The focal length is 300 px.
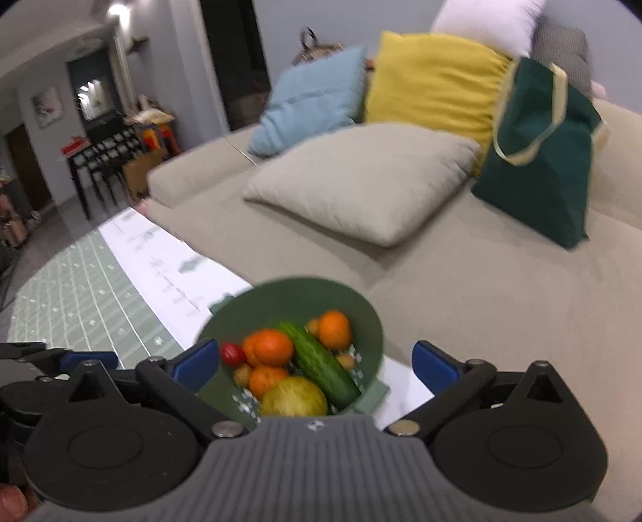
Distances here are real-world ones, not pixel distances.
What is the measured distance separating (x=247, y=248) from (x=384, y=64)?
67.1 cm

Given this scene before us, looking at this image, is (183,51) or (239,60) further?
(239,60)

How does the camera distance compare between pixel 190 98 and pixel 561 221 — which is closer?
pixel 561 221

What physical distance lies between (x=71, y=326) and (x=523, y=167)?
2.958 ft

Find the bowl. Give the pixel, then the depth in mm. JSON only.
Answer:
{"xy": [357, 305], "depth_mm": 312}

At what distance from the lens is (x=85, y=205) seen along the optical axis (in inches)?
96.31

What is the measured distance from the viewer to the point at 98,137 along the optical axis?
2.103 meters

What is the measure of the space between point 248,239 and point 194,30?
234.3cm

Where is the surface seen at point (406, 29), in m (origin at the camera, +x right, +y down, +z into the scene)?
(0.306, -0.833, 0.751)

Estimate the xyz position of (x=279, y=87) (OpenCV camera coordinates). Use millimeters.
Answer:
(-150, -720, 1017)

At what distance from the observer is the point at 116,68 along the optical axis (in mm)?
3052

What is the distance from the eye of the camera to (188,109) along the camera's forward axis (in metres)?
2.160

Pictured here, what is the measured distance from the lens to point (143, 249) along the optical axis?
659 mm

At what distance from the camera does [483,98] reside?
550 mm

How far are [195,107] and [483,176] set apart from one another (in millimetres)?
2369

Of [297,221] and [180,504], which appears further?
[297,221]

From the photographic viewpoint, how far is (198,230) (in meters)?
0.673

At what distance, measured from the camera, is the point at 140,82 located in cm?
262.4
